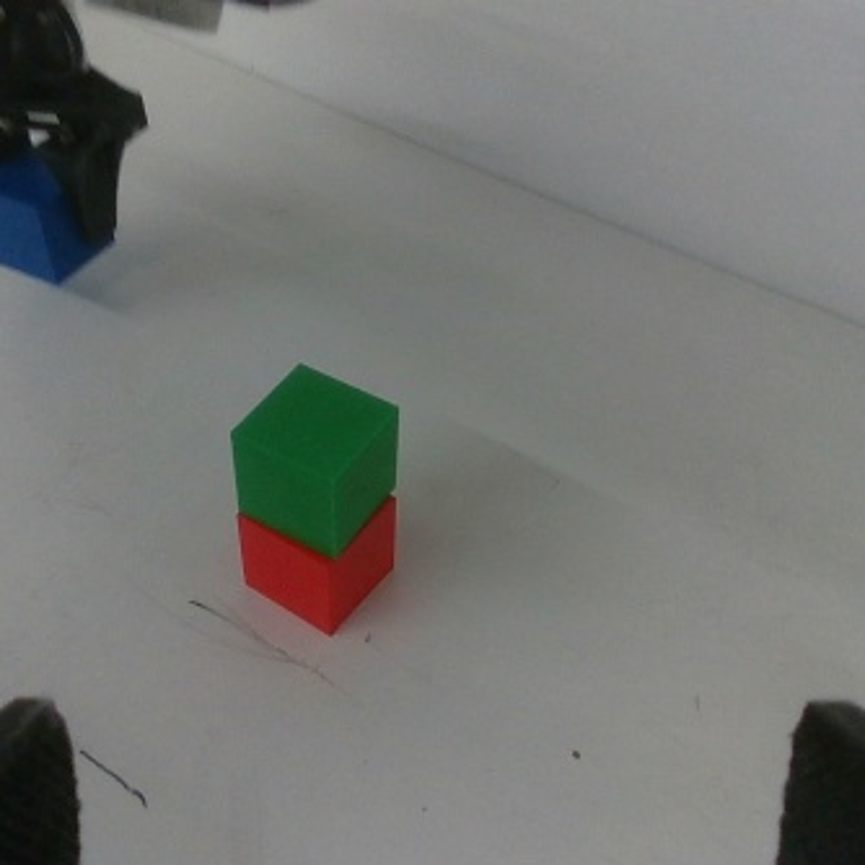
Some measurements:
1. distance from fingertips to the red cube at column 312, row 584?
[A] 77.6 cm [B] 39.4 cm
B
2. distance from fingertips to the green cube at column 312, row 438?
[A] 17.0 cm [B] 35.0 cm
B
